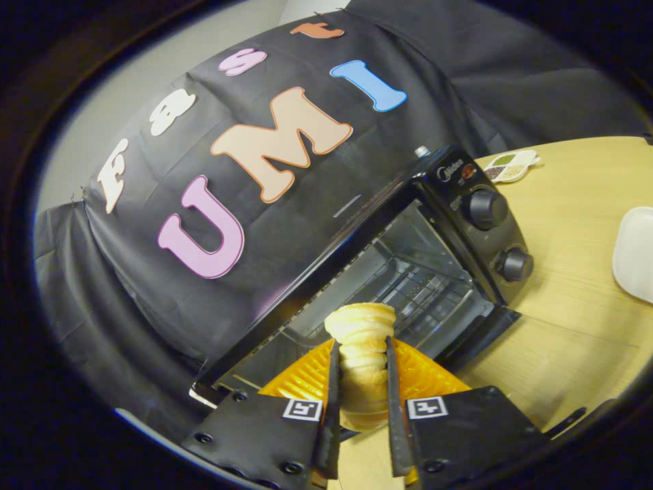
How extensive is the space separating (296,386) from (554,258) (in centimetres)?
30.2

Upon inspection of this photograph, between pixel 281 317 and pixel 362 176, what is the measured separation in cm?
59.0

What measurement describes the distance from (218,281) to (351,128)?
0.674 meters

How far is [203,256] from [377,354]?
65.9 cm

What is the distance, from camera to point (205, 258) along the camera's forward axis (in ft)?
2.040

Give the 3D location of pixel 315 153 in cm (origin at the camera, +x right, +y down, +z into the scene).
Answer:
(-4.0, -30.3, 59.9)

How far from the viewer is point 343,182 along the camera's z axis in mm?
622

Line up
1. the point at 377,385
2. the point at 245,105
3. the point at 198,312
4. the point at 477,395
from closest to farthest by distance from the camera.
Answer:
the point at 477,395, the point at 377,385, the point at 245,105, the point at 198,312

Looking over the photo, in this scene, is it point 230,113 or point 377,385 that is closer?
point 377,385

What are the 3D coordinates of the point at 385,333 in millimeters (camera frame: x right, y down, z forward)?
(34, 62, 122)

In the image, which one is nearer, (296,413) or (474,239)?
(296,413)

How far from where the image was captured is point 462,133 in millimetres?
638

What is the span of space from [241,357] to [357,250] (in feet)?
0.375

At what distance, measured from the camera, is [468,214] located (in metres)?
0.146

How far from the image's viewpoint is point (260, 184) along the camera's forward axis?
1.961 feet

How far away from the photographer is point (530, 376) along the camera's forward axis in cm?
9.4

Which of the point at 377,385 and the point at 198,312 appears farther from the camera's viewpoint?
the point at 198,312

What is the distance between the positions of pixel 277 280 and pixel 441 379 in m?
0.614

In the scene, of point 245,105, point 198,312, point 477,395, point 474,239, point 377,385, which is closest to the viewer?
point 477,395

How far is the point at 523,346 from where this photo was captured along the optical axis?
125 mm

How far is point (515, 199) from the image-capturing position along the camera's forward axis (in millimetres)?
300

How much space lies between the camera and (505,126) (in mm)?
572

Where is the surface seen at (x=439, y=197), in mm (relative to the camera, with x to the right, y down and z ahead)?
(79, -40, 140)
